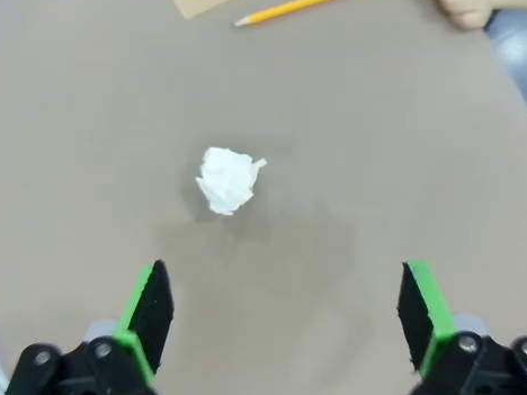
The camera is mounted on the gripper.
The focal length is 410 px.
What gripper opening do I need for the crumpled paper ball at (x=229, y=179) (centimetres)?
4.3 centimetres
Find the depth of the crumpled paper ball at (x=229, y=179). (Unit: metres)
0.305 metres
